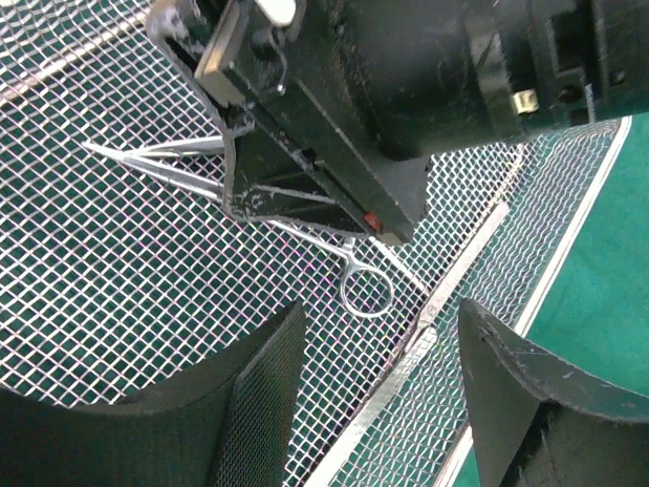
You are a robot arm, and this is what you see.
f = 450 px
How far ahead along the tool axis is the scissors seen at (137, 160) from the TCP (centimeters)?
8.3 centimeters ahead.
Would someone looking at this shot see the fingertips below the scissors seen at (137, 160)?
Yes.
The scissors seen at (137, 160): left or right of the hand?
The scissors seen at (137, 160)? left.
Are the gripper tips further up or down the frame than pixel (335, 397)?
The gripper tips are further up in the frame.
